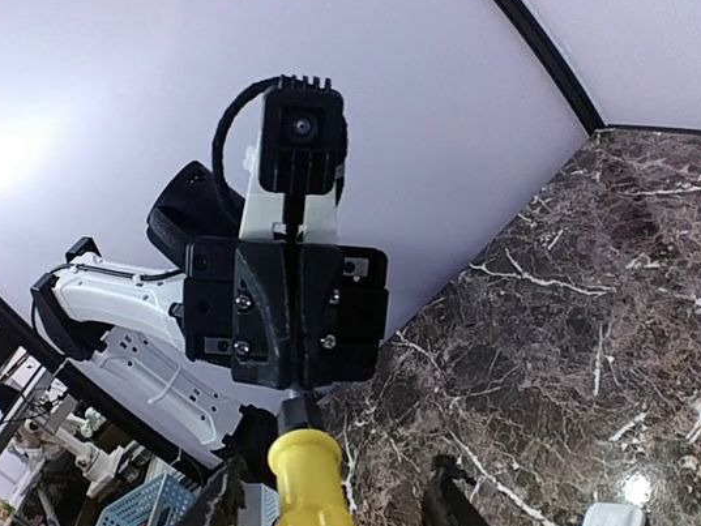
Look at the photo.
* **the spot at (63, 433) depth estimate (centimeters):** 111.6
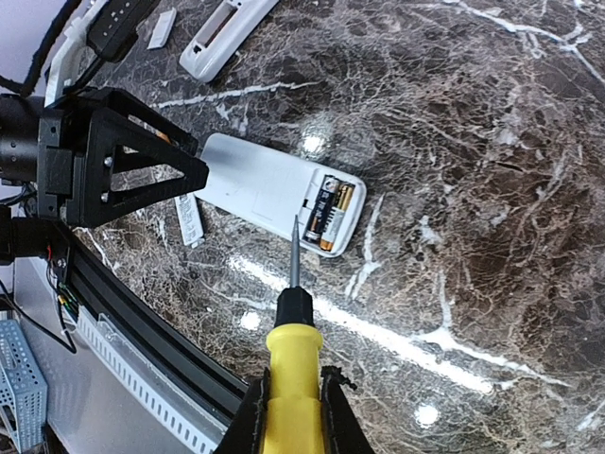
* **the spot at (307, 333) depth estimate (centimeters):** 9.8
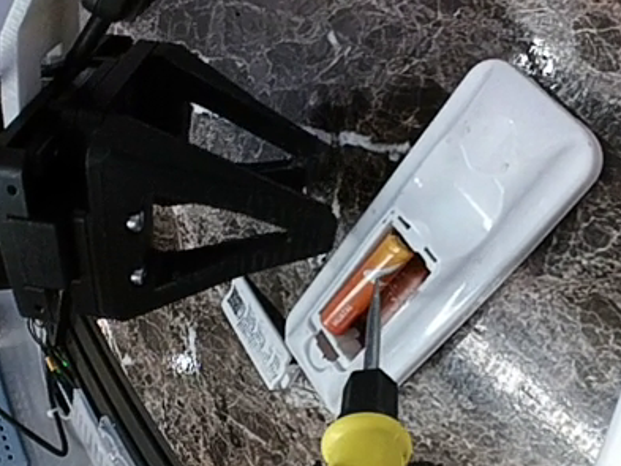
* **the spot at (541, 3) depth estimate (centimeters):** 14.7
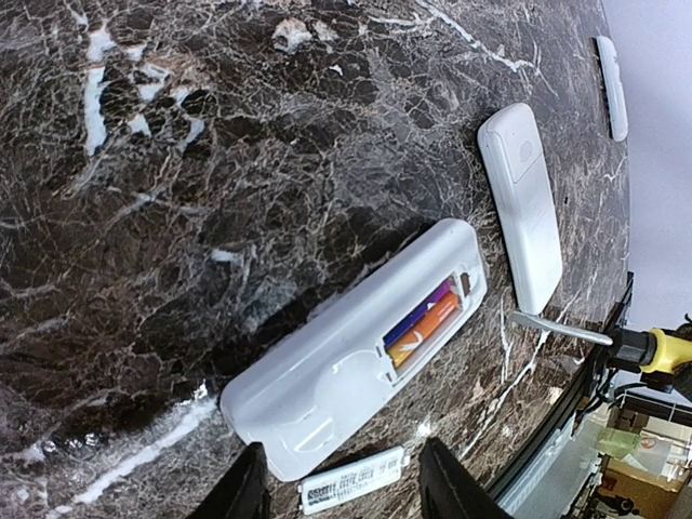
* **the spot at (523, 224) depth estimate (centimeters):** 19.4
